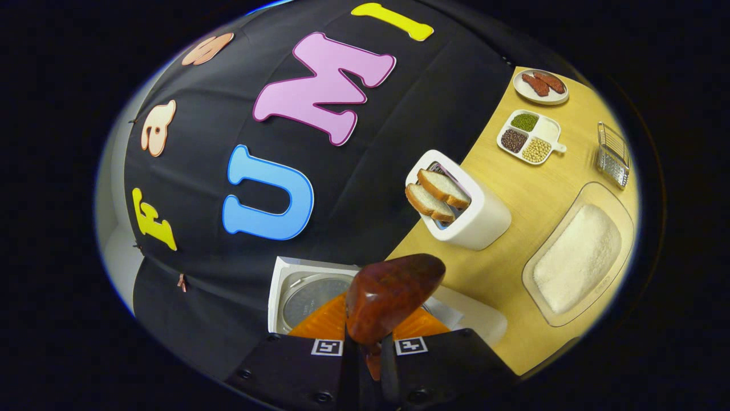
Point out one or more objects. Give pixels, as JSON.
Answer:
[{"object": "clear tray", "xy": [536, 268]}]

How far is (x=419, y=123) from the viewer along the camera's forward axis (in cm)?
47.1

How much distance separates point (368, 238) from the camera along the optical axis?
2.127 feet

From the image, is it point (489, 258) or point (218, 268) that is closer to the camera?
point (489, 258)

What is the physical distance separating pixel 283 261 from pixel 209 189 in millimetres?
435

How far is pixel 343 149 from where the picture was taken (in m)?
0.48

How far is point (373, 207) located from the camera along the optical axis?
1.941 ft

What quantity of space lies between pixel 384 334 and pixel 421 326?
2.3 cm

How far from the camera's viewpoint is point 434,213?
12.16 inches

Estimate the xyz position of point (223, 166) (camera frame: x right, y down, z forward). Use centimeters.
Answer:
(-41.6, -14.5, 40.5)

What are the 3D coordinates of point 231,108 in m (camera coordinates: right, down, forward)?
(-0.370, -0.321, 0.322)

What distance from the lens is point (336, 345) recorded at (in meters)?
0.06

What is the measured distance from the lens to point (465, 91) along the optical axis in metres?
0.42

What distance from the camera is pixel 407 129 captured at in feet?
1.56

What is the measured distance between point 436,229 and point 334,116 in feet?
1.30

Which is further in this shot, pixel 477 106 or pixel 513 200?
pixel 477 106

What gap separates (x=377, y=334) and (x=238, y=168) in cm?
55.0

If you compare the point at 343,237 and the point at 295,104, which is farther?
the point at 343,237
